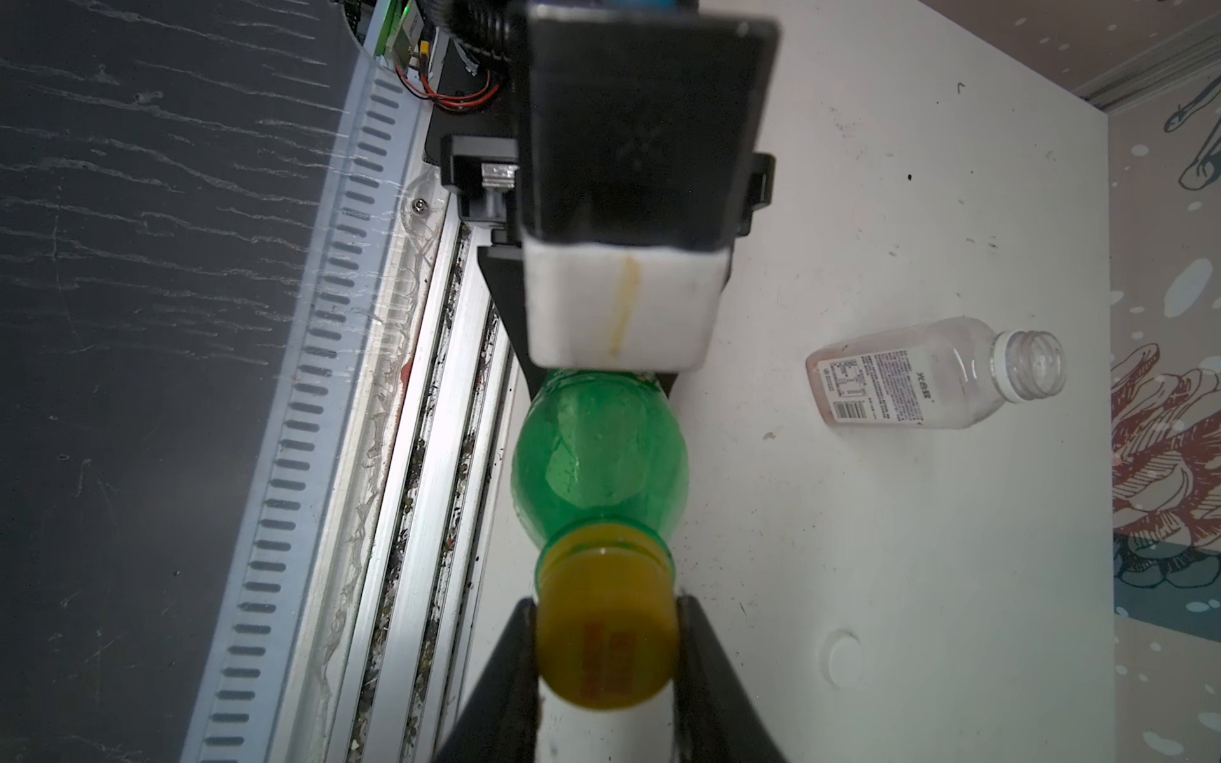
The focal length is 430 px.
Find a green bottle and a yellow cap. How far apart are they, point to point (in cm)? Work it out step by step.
Green bottle: at (600, 459), depth ≈ 11.5 cm
Yellow cap: at (608, 613), depth ≈ 8.0 cm
Gap across the image ≈ 2.1 cm
Depth gap = 11.5 - 8.0 = 3.5 cm
Distance = sqrt(gap across the image^2 + depth gap^2) = sqrt(2.1^2 + 3.5^2) = 4.1 cm
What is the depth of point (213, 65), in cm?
25.9
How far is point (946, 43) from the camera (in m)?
0.477
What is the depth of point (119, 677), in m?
0.227
